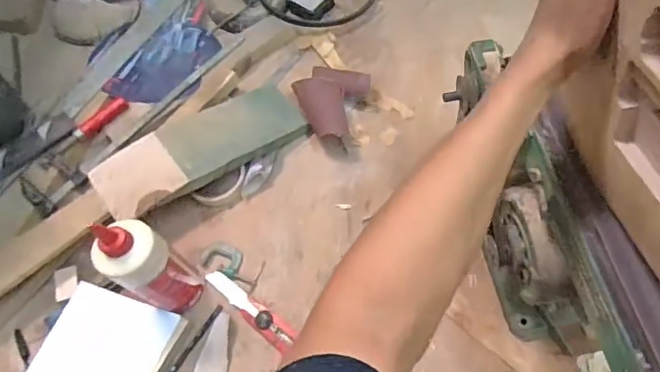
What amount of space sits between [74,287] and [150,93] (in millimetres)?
315

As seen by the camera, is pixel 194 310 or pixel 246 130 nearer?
pixel 194 310

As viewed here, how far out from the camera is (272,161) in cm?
82.4

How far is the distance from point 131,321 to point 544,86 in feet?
2.33

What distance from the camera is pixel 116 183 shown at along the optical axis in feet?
2.49

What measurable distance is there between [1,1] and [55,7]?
125 millimetres

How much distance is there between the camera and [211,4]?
38.32 inches

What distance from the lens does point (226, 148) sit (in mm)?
808

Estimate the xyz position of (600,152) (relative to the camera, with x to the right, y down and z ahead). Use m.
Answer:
(0.234, -0.029, 0.417)

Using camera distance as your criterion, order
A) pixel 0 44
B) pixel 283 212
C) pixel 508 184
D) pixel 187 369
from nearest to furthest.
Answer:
pixel 508 184 < pixel 187 369 < pixel 283 212 < pixel 0 44

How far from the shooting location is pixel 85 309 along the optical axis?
77.5 centimetres

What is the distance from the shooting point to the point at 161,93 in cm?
87.8

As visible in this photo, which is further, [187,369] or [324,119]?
[324,119]

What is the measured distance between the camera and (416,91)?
856mm

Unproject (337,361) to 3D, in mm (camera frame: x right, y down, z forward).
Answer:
(5, 91, 276)

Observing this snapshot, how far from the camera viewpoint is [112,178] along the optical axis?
0.77 m

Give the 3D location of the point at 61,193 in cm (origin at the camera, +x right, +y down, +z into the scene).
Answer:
(-38.8, 0.8, 83.0)

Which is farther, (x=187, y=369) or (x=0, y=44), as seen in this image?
(x=0, y=44)

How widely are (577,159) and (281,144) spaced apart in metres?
0.47

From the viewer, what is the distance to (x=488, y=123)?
1.156ft

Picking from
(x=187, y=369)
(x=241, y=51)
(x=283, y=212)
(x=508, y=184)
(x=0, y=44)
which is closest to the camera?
(x=508, y=184)

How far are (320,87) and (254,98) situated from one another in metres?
0.13

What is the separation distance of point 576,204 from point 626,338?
4.94 inches
